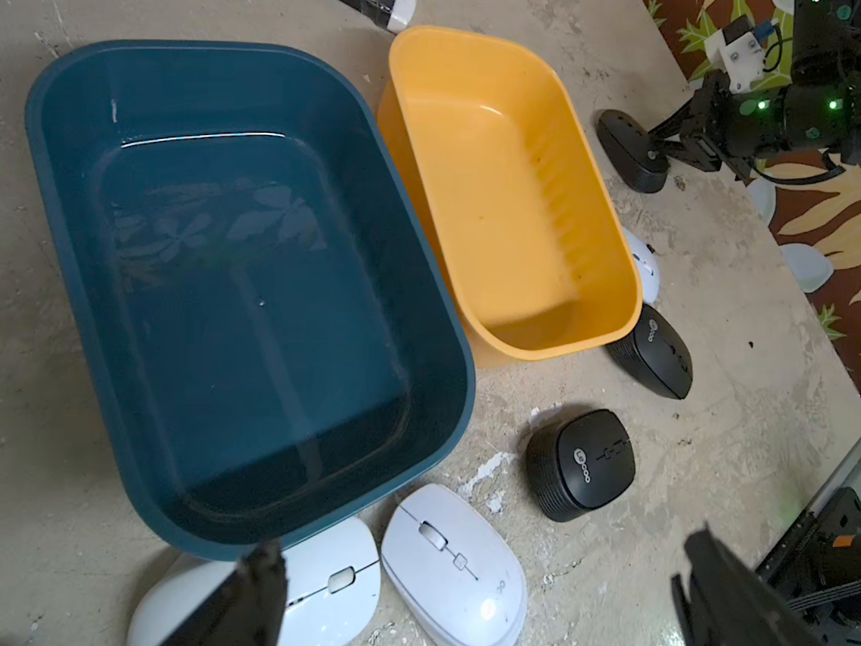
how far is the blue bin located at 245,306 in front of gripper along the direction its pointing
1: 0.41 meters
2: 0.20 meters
2

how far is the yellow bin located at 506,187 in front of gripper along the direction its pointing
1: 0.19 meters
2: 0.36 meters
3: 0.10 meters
2

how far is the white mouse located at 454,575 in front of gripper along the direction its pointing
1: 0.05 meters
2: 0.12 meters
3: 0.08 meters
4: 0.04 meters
2

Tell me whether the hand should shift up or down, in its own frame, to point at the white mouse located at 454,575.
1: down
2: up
1

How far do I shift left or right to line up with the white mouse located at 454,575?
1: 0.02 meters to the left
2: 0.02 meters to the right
1

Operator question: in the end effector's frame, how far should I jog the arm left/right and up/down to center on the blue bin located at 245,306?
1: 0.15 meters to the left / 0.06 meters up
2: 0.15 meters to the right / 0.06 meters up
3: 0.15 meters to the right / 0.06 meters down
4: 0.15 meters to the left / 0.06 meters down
4

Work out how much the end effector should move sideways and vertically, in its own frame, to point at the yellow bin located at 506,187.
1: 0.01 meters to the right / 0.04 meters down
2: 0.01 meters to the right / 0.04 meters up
1

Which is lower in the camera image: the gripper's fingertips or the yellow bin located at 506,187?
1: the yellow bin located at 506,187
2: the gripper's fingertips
2

